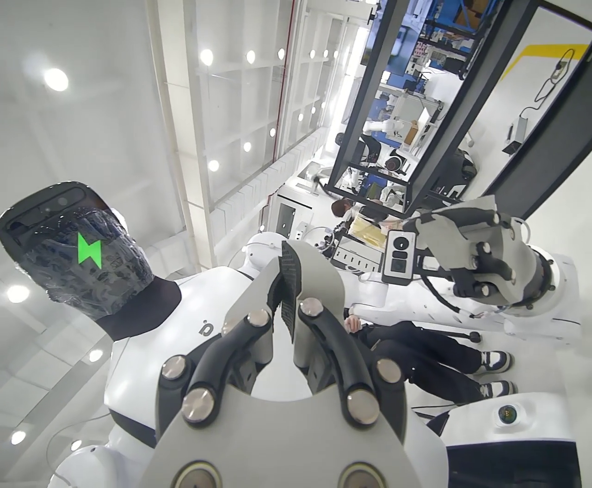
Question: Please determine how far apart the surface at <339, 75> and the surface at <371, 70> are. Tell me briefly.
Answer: Approximately 531.5 cm.

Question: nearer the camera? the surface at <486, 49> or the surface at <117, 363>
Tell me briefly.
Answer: Pretty sure it's the surface at <117, 363>.

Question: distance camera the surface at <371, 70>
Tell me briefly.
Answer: Close to 65.4 cm.

